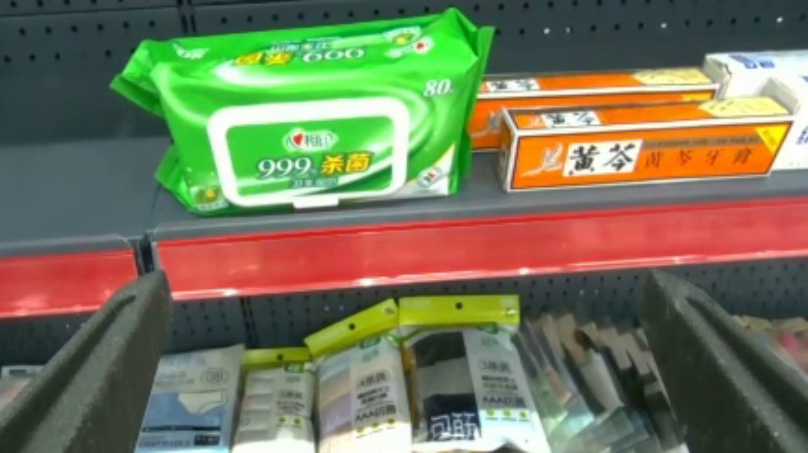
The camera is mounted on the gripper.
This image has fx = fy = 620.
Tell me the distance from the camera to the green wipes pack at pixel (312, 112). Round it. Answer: 34 cm from the camera.
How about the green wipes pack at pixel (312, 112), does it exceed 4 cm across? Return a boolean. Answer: True
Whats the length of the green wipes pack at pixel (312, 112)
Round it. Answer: Somewhere around 18 cm.
